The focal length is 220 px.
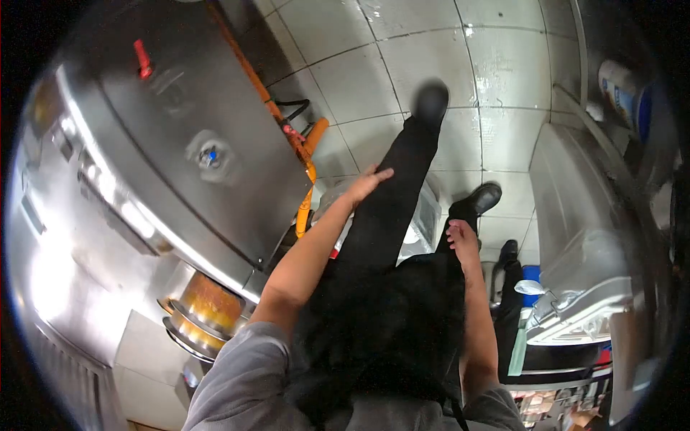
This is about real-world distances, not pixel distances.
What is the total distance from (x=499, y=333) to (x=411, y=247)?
753 millimetres

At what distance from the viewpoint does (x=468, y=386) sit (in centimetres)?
31.2

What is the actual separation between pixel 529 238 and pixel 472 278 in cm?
94.5

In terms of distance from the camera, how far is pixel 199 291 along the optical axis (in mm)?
589

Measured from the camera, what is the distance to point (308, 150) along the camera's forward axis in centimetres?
82.2

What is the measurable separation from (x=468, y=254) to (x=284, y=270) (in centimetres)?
41.3

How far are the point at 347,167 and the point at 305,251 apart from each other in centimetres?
81.1

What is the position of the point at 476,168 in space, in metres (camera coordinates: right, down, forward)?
(0.560, -0.233, 0.849)

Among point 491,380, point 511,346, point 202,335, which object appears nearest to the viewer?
point 491,380

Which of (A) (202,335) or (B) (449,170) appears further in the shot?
(B) (449,170)

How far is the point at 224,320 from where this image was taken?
61.8 cm

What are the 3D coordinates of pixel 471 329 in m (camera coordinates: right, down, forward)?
(0.260, 0.234, 0.380)

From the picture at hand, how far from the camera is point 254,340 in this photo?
22.5 cm

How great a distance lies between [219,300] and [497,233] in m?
1.38

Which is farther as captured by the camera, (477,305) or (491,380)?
(477,305)

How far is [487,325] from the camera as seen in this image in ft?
1.21

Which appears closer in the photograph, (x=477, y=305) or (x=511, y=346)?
(x=477, y=305)

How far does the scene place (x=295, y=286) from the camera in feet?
1.19

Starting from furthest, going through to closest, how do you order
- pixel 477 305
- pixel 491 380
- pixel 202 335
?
pixel 202 335 > pixel 477 305 > pixel 491 380

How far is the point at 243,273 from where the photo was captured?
49.9 centimetres

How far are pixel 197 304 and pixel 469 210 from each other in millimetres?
1168

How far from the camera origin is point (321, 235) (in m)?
0.42

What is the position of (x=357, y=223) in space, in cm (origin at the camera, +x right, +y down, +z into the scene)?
(1.6, 0.7, 49.7)
